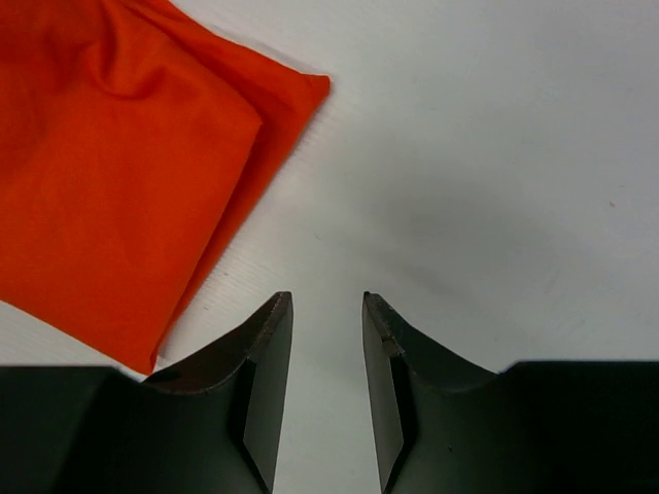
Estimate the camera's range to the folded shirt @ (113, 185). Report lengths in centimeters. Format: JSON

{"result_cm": 22.5}

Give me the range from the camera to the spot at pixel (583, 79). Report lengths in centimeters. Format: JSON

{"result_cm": 22.0}

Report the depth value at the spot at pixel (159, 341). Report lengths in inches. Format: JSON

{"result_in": 9.7}

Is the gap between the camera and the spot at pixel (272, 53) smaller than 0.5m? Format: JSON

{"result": true}

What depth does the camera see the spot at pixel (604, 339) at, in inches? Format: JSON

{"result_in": 10.0}

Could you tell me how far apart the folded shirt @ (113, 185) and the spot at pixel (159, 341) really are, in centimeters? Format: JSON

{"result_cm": 9.5}

